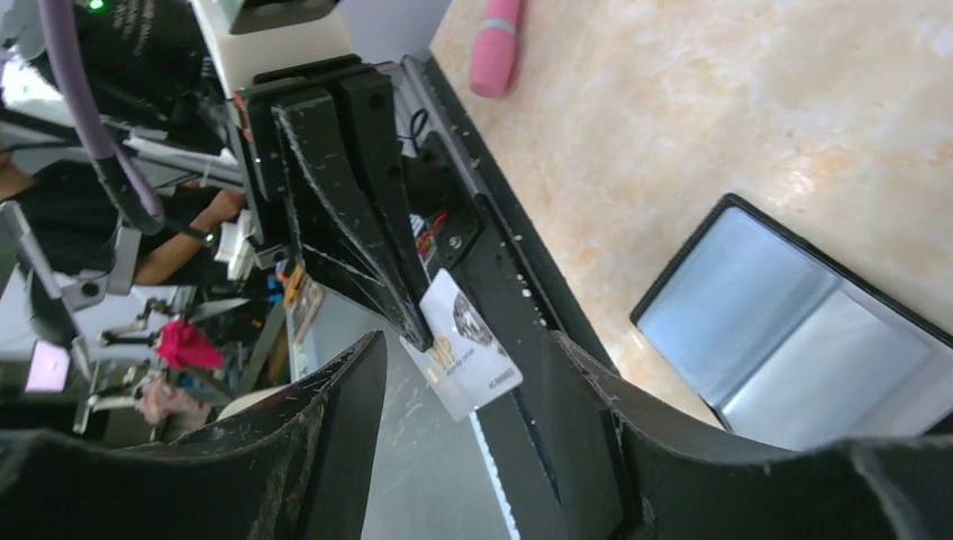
Counting only the direction the gripper points, the white VIP card @ (468, 368) is ahead of the jaw tips by 2.5 centimetres.
